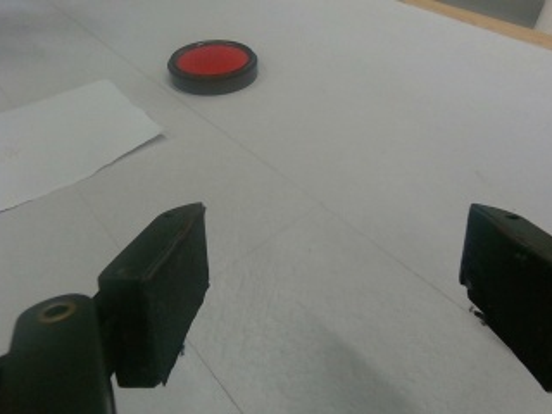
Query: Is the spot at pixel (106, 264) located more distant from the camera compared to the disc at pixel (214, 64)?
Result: no
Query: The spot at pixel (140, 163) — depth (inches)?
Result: about 9.0 inches
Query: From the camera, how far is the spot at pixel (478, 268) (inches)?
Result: about 3.5 inches
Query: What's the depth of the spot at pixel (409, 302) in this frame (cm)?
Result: about 15.7 centimetres
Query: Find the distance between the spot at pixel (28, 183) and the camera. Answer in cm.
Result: about 21.9 centimetres
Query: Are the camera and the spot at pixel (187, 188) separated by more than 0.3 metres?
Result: no
